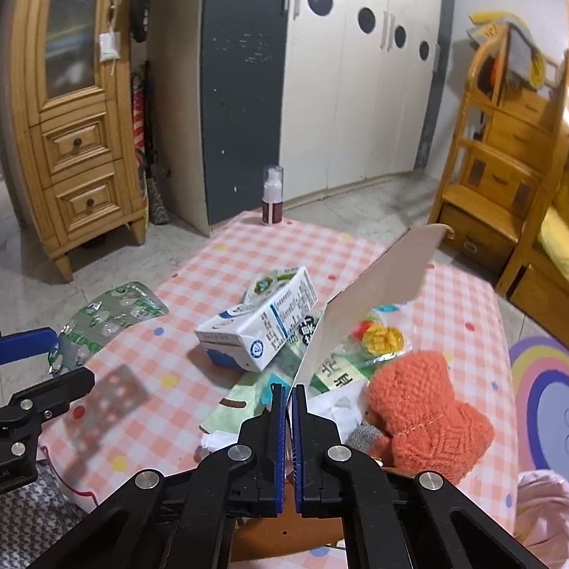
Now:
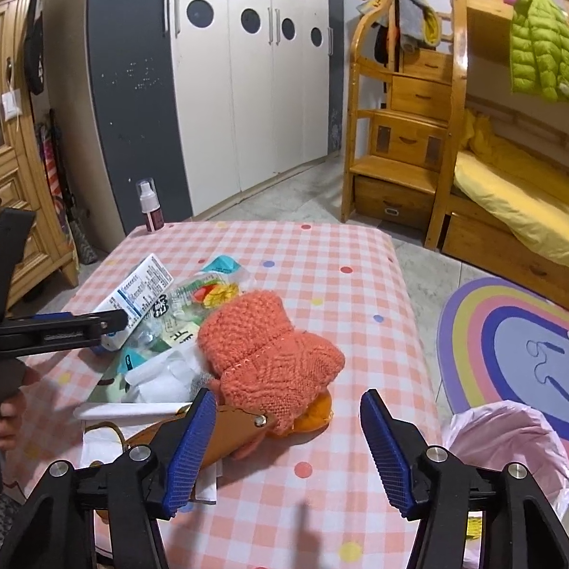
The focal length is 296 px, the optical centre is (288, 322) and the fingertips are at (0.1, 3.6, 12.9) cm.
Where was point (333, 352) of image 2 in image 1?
[490, 431]
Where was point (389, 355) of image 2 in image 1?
[500, 425]
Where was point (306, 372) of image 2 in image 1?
[473, 447]
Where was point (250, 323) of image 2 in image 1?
[426, 387]
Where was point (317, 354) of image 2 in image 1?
[481, 431]
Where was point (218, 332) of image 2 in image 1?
[396, 391]
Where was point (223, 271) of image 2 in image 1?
[380, 309]
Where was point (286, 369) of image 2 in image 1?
[457, 442]
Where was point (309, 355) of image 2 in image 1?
[475, 431]
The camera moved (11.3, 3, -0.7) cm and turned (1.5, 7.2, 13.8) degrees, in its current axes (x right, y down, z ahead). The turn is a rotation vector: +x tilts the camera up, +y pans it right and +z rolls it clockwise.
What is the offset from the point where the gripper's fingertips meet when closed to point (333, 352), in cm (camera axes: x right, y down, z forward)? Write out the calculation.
In image 1: (490, 431)
Lens distortion: too large to triangulate
Estimated depth ≈ 19.4 cm
Right of the camera = (x - centre x) * depth / focal length = (333 - 288) * 19.4 / 296 = 2.9 cm
Down from the camera = (y - centre y) * depth / focal length = (352 - 322) * 19.4 / 296 = 2.0 cm
From the fingertips = (right, down, depth) - fingertips = (2.9, 2.0, 19.4) - (0.1, 3.6, 12.9) = (2.8, -1.6, 6.5) cm
Would the fingertips close on that exact spot? no
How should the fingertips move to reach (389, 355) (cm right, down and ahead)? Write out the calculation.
In image 1: (500, 425)
Lens distortion: too large to triangulate
Estimated depth ≈ 26.5 cm
Right of the camera ≈ 9.5 cm
Down from the camera ≈ 3.1 cm
From the fingertips = (right, down, depth) - fingertips = (9.5, 3.1, 26.5) - (0.1, 3.6, 12.9) = (9.4, -0.5, 13.6) cm
Would the fingertips close on that exact spot? no
